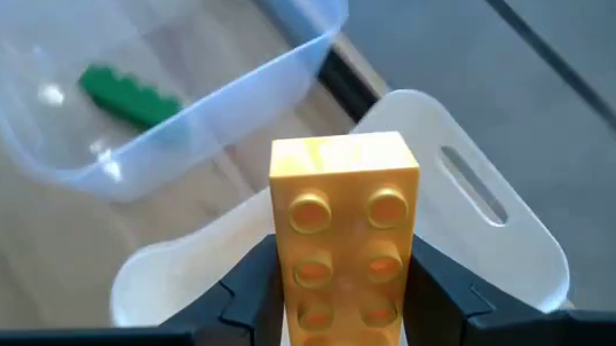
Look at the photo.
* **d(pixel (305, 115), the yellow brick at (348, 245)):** 8.5 inches
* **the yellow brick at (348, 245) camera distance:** 3.2 inches
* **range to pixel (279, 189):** 3.1 inches
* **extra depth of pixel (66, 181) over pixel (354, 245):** 3.8 inches
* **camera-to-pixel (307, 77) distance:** 10.3 inches
